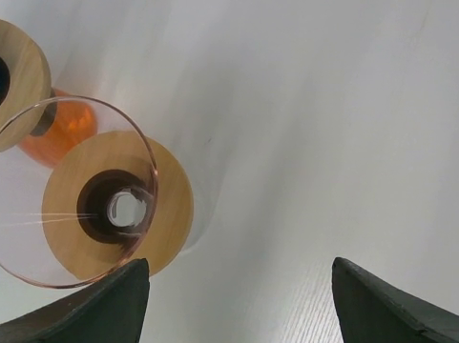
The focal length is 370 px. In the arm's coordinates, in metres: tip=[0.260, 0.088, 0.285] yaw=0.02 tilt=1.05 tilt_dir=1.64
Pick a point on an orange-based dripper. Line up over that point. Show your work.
Orange-based dripper: pixel (69, 123)
Where the gripper would land: (262, 277)
Offset right in the picture ≈ -0.127 m
Offset up in the picture ≈ 0.103 m
Picture right, in the arm's axes = (cos(yaw), sin(yaw)) = (cos(0.02), sin(0.02)) = (1.000, 0.020)
Picture up, in the arm's axes = (-sin(yaw), cos(yaw)) = (-0.020, 1.000)
Move = offset right · picture right + offset up · picture up = -0.127 · (1.000, 0.020) + 0.103 · (-0.020, 1.000) = (-0.129, 0.100) m
Target = tip + move = (0.260, 0.088) + (-0.129, 0.100) = (0.131, 0.188) m
Distance to move = √((-0.129)² + 0.100²) = 0.163 m
Already lined up (within 0.02 m)? 0.163 ≥ 0.02, so no
